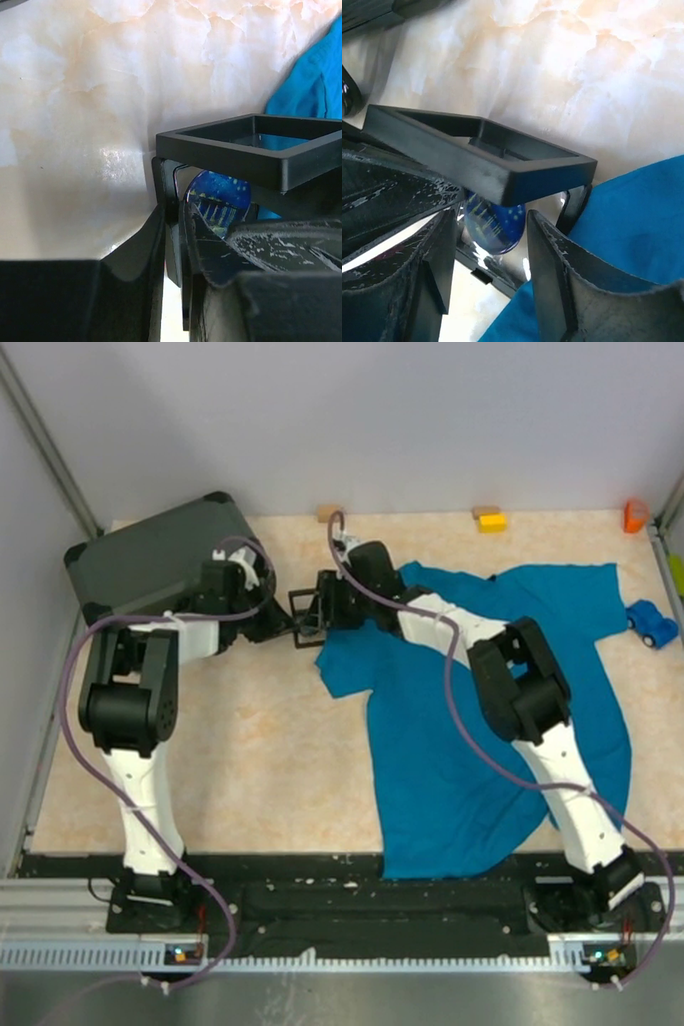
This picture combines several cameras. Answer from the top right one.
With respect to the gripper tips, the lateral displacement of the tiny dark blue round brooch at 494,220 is 0.1 inches right.
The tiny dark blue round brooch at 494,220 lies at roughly 5.9 inches from the camera.
